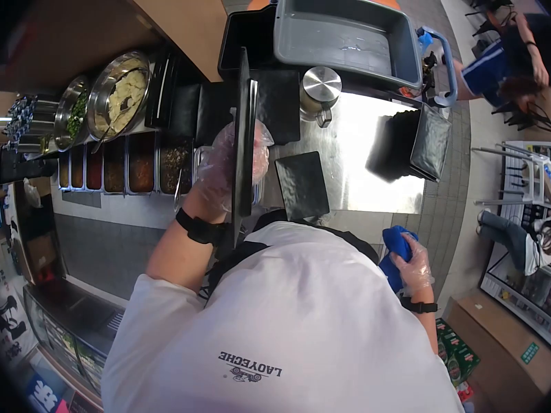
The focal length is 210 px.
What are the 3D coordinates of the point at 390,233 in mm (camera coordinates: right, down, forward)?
(297, 71, 487)

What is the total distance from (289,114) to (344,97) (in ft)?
3.965

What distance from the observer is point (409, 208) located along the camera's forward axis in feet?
2.175

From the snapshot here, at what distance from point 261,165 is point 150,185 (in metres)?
0.682

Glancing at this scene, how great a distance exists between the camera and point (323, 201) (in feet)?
2.113

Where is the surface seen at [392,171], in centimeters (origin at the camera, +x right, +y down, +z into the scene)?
(41.9, -12.4, 67.0)

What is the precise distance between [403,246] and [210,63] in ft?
2.850

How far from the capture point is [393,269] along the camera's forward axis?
45.6cm

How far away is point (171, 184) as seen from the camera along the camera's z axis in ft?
2.343

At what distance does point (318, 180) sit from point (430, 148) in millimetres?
363

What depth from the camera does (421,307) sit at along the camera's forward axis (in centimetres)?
36.0

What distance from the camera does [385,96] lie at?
0.755 meters

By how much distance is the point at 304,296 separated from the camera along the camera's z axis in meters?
0.251

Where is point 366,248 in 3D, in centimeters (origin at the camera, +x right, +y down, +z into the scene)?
(19.1, 8.9, 41.3)

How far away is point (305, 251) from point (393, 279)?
28.6cm

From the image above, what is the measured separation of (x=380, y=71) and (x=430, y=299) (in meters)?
0.777

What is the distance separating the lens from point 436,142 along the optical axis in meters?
0.473

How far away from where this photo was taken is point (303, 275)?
29.8 cm
